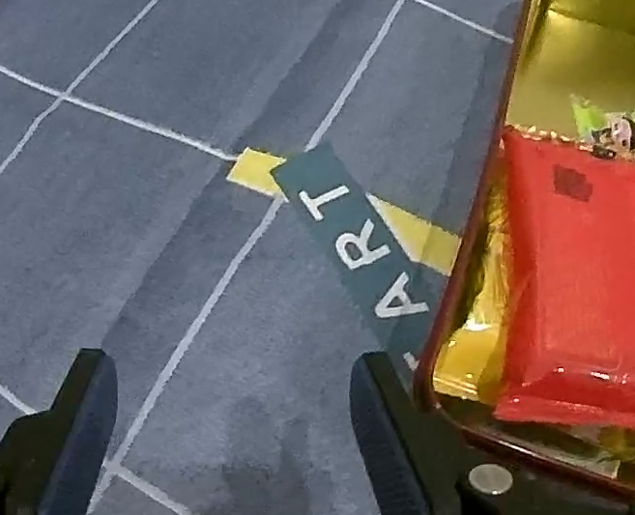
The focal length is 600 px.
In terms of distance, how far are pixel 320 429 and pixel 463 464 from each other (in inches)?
4.23

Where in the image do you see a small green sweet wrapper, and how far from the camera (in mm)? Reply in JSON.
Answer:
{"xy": [634, 123], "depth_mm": 225}

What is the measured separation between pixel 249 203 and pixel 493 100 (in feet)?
0.389

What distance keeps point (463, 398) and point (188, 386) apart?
9.2 centimetres

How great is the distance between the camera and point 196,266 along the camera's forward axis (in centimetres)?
21.5

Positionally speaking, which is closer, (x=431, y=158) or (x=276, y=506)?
(x=276, y=506)

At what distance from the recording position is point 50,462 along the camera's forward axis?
0.077 m

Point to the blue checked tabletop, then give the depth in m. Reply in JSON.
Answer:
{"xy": [146, 79], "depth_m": 0.262}

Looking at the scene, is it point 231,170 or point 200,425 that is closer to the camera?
point 200,425

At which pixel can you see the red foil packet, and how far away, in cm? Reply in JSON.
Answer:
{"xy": [586, 301], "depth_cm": 15.3}

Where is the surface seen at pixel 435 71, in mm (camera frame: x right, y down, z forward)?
(56, -84, 259)

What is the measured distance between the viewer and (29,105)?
25.8 cm

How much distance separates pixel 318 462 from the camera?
0.182m

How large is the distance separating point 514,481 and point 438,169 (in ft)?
0.558

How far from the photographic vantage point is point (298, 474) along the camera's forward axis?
18.0 cm

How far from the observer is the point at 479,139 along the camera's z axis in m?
0.241

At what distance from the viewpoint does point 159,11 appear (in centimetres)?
28.7

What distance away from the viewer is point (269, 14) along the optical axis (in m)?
0.281

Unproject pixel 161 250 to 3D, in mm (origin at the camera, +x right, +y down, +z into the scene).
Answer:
(-59, -2, 219)

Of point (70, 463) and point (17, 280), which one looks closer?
point (70, 463)
